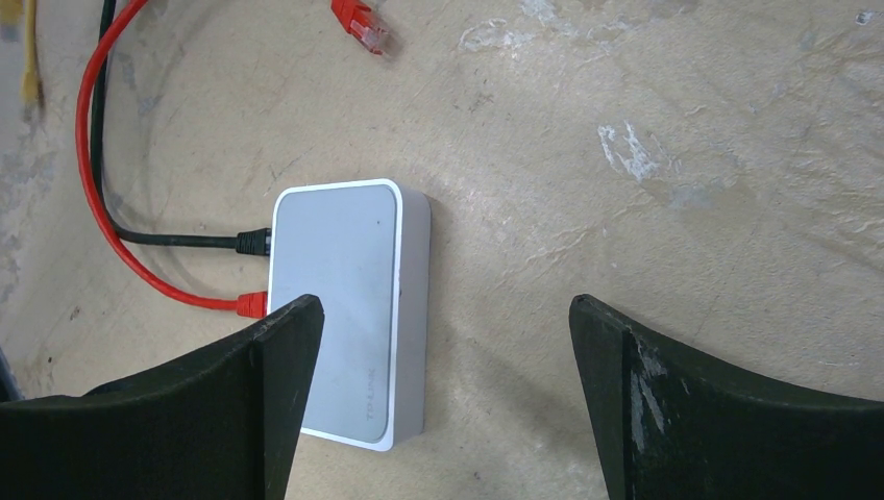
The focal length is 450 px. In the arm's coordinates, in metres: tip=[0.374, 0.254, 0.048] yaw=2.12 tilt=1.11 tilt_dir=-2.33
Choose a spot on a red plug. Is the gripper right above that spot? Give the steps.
Red plug: at (360, 23)
Spot straight below the gripper: (482, 340)
Gap right in the image ≈ -0.045 m
Gap up in the image ≈ 0.141 m
Image right, in the arm's axes = (cos(yaw), sin(yaw)) = (cos(2.12), sin(2.12)) = (-0.522, 0.853)
Image up, in the arm's axes = (-sin(yaw), cos(yaw)) = (-0.853, -0.522)
Move = gap right × image right + gap up × image up = -0.045 × (-0.522, 0.853) + 0.141 × (-0.853, -0.522) = (-0.097, -0.112) m
Goal = tip + move = (0.374, 0.254) + (-0.097, -0.112) = (0.277, 0.142) m
Length of the move = √((-0.097)² + (-0.112)²) = 0.148 m
Lined up (within 0.02 m)? 0.148 ≥ 0.02, so no
